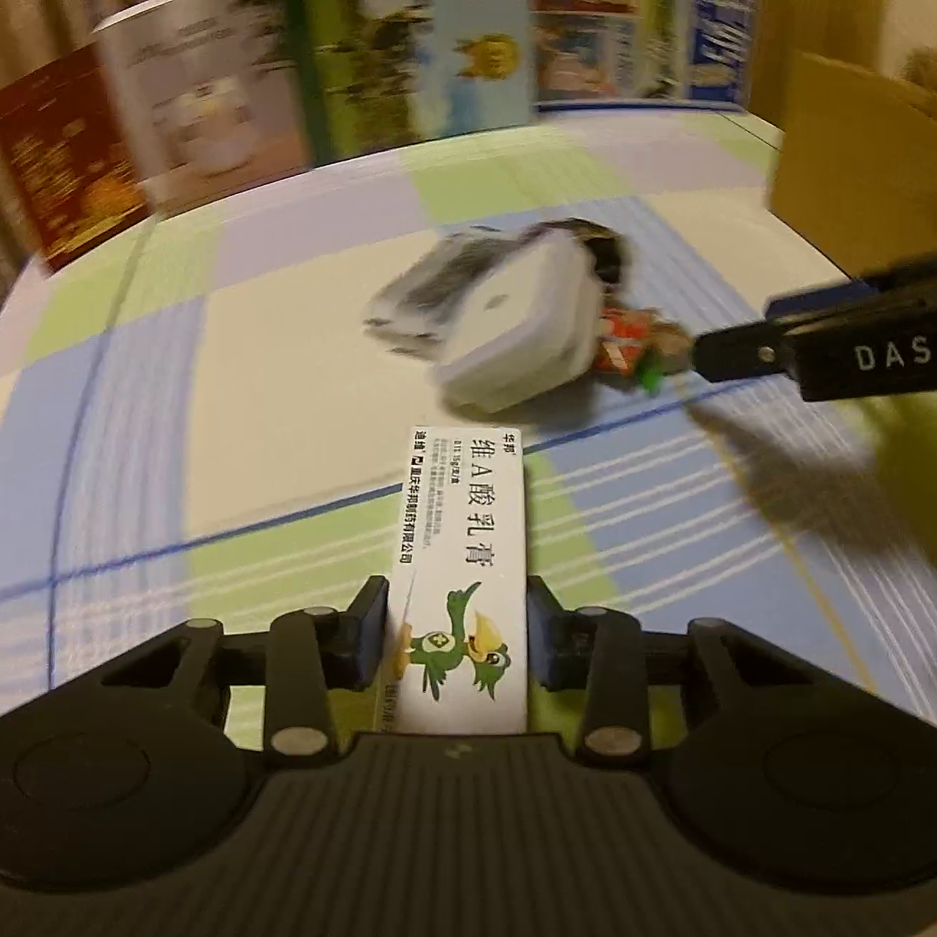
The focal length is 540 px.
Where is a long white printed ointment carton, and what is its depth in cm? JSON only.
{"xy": [453, 675], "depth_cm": 12.6}
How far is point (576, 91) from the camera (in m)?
0.429
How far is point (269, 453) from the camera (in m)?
0.214
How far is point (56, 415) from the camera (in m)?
0.239
